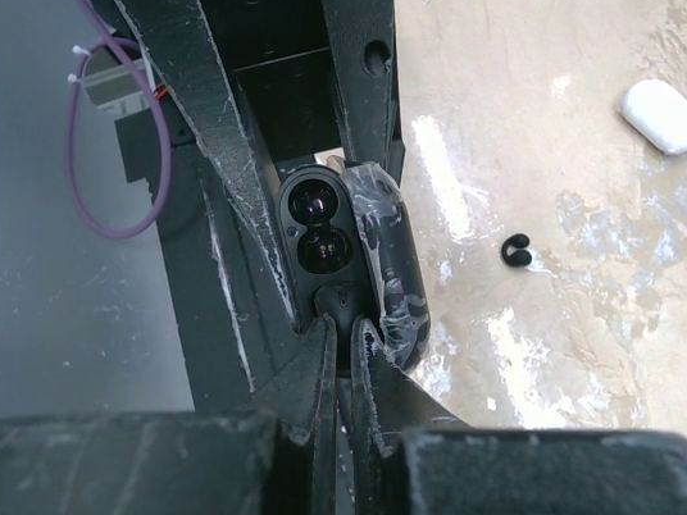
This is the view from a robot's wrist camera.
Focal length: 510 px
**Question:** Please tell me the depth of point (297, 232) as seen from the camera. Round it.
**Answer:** 15 cm

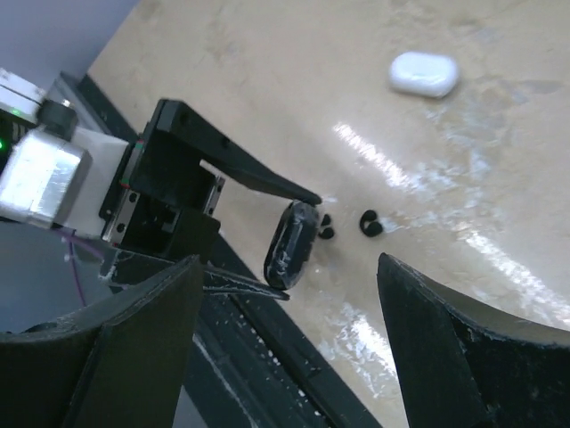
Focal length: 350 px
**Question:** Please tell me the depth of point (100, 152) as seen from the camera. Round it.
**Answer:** 19 cm

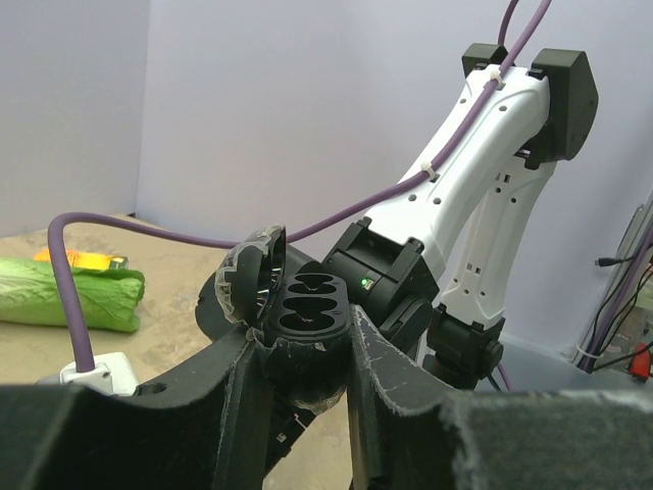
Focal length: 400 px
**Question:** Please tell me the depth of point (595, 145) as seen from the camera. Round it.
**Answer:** 66 cm

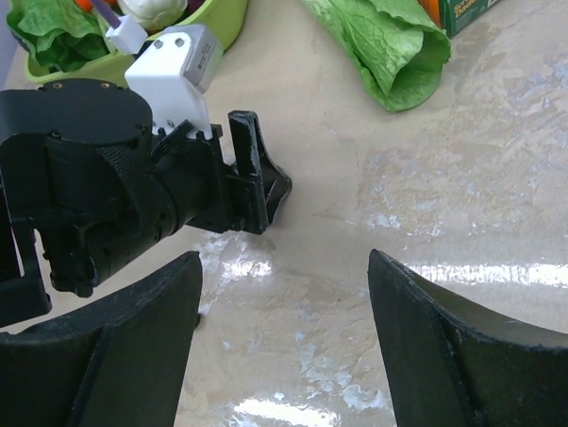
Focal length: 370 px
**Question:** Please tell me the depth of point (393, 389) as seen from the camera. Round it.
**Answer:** 11 cm

